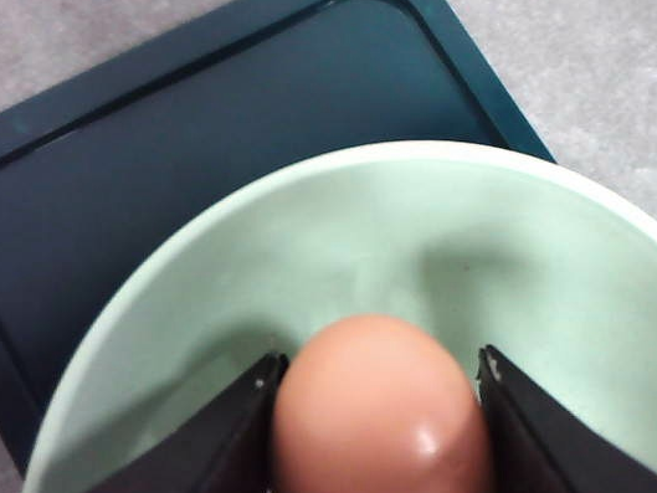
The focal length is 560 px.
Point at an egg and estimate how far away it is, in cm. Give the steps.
Location: (379, 436)
Edge pixels: (272, 422), (484, 422)
Apparent size = 484 - 272 = 212 px
True size ≈ 3.8 cm
Distance from the camera = focal length × true size / apparent size = 560 × 3.8 / 212 = 10.0 cm
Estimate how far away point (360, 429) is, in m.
0.092
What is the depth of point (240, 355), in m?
0.130
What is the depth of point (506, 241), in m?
0.123
